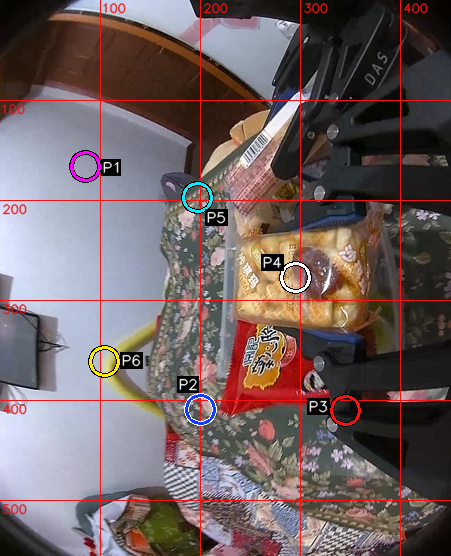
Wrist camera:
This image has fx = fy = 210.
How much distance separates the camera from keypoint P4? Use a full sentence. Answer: Keypoint P4 sits 90 millimeters from the camera.
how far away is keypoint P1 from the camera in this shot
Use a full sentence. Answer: The distance between the camera and keypoint P1 comes out to 1152 millimeters.
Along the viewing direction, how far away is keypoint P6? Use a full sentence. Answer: Measured from the camera, keypoint P6 is 1003 millimeters away.
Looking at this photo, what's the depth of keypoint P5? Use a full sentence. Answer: The distance from the camera to keypoint P5 is 473 millimeters.
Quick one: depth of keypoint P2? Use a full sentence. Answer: As far as I can tell, keypoint P2 is 326 millimeters from the camera.
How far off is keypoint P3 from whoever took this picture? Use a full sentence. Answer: Looking through the camera, keypoint P3 is about 60 millimeters away.
